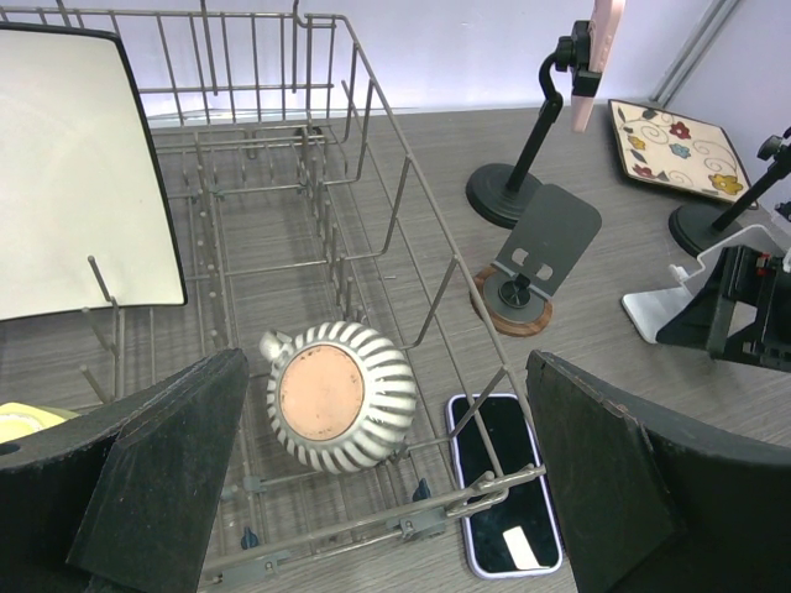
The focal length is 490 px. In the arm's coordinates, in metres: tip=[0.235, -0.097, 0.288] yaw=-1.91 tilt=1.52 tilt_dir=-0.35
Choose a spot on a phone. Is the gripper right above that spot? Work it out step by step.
Phone: at (512, 540)
Where the gripper would land: (328, 535)
Error right in the image ≈ 0.144 m
Error up in the image ≈ 0.000 m
Image right, in the arm's axes = (cos(yaw), sin(yaw)) = (cos(-1.91), sin(-1.91)) = (-0.333, -0.943)
Image up, in the arm's axes = (-sin(yaw), cos(yaw)) = (0.943, -0.333)
Move = error right · image right + error up · image up = 0.144 · (-0.333, -0.943) + 0.000 · (0.943, -0.333) = (-0.048, -0.136) m
Target = tip + move = (0.235, -0.097) + (-0.048, -0.136) = (0.187, -0.233) m
Length of the move = √((-0.048)² + (-0.136)²) = 0.144 m
Lined up (within 0.02 m)? 0.144 ≥ 0.02, so no
